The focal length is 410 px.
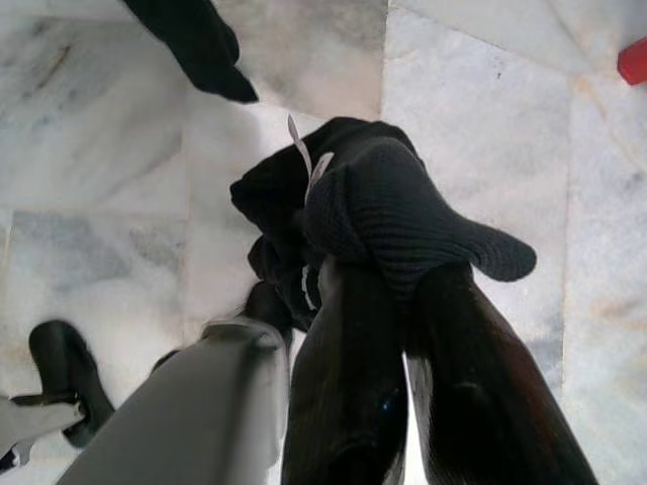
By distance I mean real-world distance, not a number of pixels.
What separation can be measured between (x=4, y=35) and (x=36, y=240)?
0.33m

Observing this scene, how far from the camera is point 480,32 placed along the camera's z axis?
70.7 centimetres

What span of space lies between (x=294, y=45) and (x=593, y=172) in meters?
0.56

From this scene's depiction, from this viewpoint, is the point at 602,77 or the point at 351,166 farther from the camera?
the point at 602,77

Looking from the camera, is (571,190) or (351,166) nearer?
(351,166)

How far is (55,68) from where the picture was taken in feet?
2.13

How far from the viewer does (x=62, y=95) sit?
25.43 inches

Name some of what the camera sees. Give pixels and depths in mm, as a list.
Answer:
- dark garment (385, 203): 79 mm

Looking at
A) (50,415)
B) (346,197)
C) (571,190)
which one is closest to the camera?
(346,197)

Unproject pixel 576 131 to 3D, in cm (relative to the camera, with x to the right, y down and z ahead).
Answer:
(43.8, -18.7, 70.8)

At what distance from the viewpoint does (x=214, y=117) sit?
655mm

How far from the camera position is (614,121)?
0.72 m

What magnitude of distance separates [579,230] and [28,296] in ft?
2.93

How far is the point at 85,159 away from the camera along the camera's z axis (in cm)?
63.9

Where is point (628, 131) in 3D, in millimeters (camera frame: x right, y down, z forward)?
(533, -189, 717)

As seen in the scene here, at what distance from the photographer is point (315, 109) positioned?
669 millimetres

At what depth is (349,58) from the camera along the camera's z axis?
0.68 meters

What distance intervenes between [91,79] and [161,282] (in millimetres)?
345
